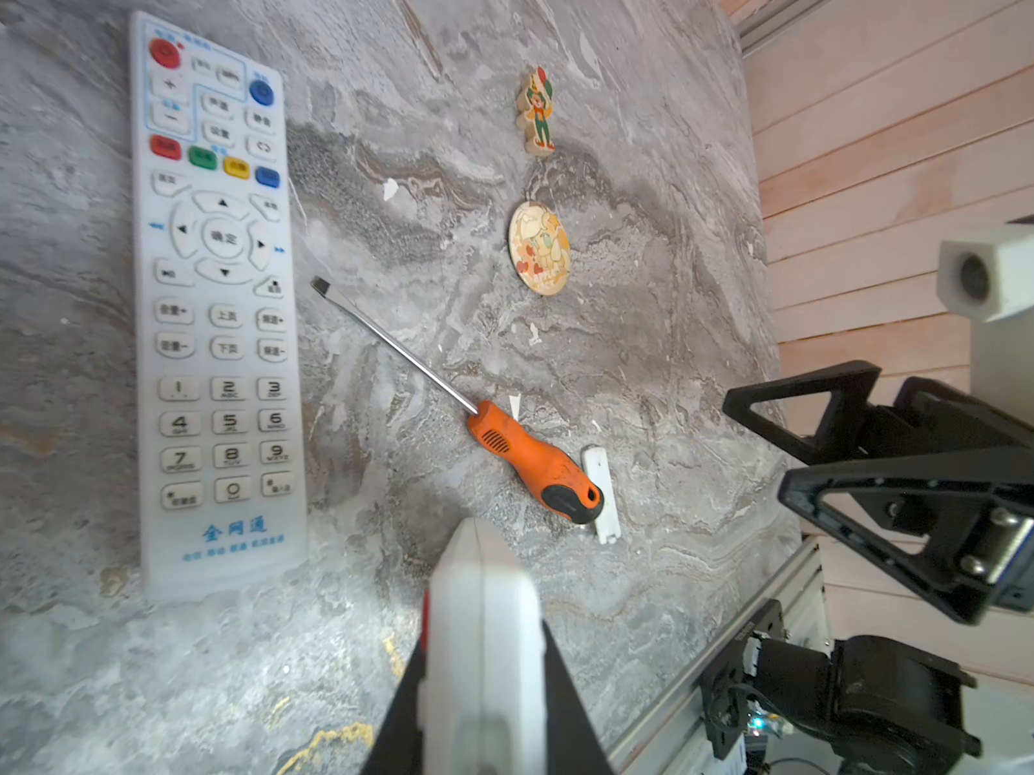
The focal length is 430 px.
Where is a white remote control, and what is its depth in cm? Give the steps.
Position in the image: (224, 531)
Endpoints: (209, 42), (225, 588)
Size in the image = √((225 − 209)² + (588 − 42)²) = 546 px
Real size ≈ 18.0 cm
Distance = focal length × real size / size in the image = 430 × 18.0 / 546 = 14.2 cm
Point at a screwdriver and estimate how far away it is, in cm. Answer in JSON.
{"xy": [552, 475], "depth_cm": 24.3}
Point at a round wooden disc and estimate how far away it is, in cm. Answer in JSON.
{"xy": [539, 243], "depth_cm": 28.3}
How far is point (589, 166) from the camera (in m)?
0.342
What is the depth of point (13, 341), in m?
0.131
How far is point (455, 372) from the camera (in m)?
0.238
